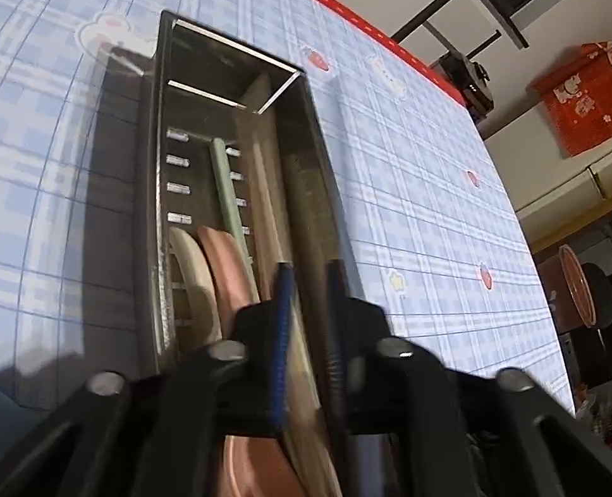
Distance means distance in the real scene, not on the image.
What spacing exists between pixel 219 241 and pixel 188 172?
0.153ft

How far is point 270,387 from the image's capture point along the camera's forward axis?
2.98 inches

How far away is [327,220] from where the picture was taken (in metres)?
0.187

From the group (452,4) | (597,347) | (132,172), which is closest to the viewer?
(132,172)

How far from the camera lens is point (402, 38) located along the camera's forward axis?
1.318 metres

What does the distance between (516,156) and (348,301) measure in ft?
6.224

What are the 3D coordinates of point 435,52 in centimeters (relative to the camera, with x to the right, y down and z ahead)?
(54.4, -79.6, 140.2)

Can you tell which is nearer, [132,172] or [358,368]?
[358,368]

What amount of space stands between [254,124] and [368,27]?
36.4 centimetres

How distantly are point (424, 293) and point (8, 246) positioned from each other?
26.1cm

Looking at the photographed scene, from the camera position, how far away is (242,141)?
8.52 inches

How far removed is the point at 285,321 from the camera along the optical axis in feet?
0.309

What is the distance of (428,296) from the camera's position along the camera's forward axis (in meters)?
0.284

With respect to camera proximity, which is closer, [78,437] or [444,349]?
[78,437]

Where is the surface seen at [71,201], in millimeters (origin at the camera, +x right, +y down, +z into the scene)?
(-97, -16, 139)

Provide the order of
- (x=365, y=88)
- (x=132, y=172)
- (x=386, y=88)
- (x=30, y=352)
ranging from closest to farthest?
1. (x=30, y=352)
2. (x=132, y=172)
3. (x=365, y=88)
4. (x=386, y=88)

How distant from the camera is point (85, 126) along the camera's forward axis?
153 millimetres

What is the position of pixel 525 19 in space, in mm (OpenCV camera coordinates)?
(996, -970, 1309)

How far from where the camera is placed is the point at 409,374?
0.241 ft

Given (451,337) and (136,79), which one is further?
(451,337)

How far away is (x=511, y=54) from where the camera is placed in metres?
1.455

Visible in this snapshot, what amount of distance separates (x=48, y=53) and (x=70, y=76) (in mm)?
20

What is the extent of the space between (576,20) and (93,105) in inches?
78.35
